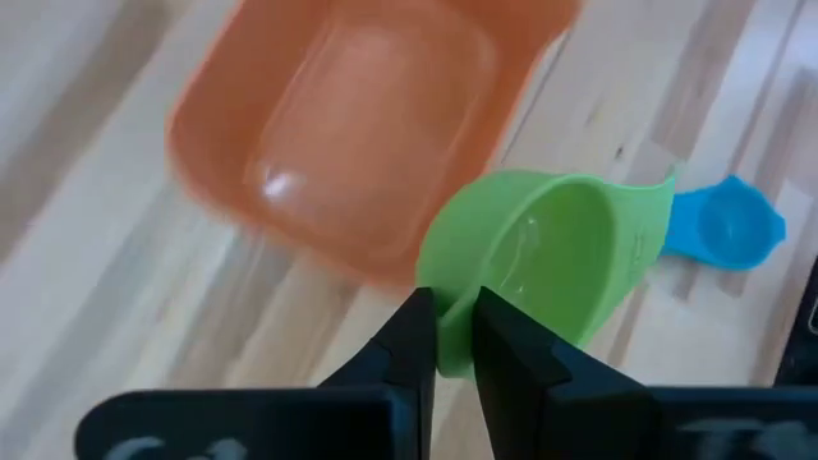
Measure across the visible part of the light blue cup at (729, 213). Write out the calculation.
Actual span: about 6.4 cm
Edge pixels: (717, 266), (738, 179)
Span in pixels = sqrt((738 - 717)^2 + (266 - 179)^2) = 89 px
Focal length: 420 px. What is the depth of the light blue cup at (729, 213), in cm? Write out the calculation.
Distance = focal length * actual span / span in pixels = 420 * 6.4 / 89 = 30.2 cm
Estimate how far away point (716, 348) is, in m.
0.32
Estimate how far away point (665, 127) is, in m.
0.33
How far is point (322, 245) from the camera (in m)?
0.24
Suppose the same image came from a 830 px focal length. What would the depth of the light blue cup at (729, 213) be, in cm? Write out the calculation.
Distance = focal length * actual span / span in pixels = 830 * 6.4 / 89 = 59.7 cm
